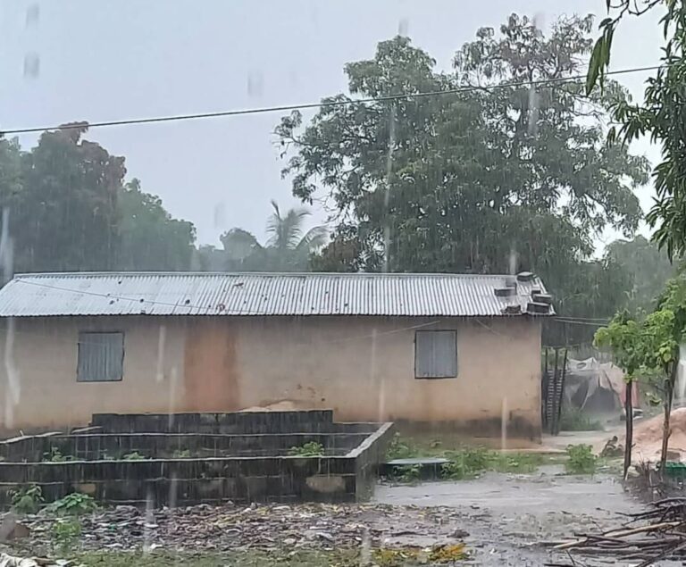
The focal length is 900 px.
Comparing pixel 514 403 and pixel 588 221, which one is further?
pixel 588 221

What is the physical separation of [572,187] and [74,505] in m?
17.7

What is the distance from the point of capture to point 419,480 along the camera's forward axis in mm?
11336

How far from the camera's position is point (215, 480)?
8625mm

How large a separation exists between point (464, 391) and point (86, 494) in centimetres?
943

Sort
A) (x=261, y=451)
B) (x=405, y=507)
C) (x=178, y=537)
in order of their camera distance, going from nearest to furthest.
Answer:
(x=178, y=537) → (x=405, y=507) → (x=261, y=451)

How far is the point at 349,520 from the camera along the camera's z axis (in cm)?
792

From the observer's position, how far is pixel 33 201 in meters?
23.6

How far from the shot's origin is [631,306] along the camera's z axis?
22672 millimetres

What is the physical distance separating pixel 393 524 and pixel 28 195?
1821 cm

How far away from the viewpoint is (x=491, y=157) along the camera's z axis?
22906mm

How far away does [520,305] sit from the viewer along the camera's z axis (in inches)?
657

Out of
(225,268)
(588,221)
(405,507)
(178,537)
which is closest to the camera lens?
(178,537)

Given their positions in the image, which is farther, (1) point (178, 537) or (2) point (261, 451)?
(2) point (261, 451)

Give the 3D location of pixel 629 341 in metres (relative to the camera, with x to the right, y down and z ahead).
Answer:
(3.03, 0.61, 9.49)

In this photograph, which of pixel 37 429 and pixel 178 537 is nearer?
pixel 178 537

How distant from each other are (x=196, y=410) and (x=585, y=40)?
14707mm

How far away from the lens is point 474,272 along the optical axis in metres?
23.2

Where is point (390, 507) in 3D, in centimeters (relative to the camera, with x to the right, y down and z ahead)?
(47, 219, 878)

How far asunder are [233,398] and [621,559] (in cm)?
1154

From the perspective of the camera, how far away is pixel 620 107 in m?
5.33

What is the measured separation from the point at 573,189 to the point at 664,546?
1809cm

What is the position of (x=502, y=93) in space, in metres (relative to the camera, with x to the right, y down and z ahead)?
(4.15, -4.96, 23.41)
